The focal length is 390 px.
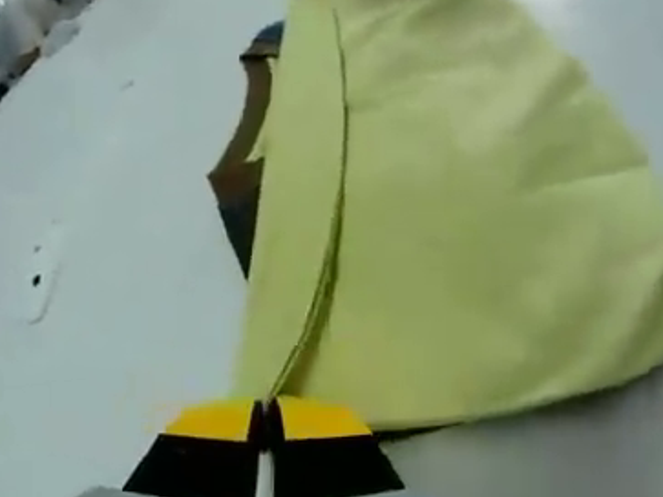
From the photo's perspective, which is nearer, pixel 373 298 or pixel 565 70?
pixel 373 298

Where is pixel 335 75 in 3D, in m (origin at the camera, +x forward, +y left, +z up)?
(0.202, -0.005, 0.096)

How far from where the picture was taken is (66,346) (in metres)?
0.17

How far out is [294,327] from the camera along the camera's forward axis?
13.4 centimetres

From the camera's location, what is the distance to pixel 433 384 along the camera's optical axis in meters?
0.11

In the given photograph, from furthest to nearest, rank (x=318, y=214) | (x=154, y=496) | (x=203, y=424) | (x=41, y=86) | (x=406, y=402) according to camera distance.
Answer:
(x=41, y=86) > (x=318, y=214) > (x=406, y=402) > (x=203, y=424) > (x=154, y=496)

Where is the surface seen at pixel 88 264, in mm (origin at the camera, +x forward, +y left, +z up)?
(203, 147, -11)

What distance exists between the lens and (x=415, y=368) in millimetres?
117

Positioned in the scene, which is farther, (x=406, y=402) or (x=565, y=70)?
(x=565, y=70)

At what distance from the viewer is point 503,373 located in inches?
4.25

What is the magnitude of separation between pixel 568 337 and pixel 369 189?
0.315 feet

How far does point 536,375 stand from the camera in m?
0.10

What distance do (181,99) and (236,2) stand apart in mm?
179

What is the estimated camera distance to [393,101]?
0.18m

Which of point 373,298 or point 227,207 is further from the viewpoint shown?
point 227,207

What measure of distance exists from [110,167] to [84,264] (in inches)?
3.47

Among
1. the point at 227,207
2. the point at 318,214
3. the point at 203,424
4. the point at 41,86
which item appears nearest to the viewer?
the point at 203,424

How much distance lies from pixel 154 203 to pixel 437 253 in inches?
6.49

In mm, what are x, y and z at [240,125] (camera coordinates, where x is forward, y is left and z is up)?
(222, 54, 75)

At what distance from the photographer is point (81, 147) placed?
0.960ft

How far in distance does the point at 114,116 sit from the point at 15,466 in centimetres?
30.1

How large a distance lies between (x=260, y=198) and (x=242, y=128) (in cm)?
6.5

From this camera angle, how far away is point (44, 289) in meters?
0.20
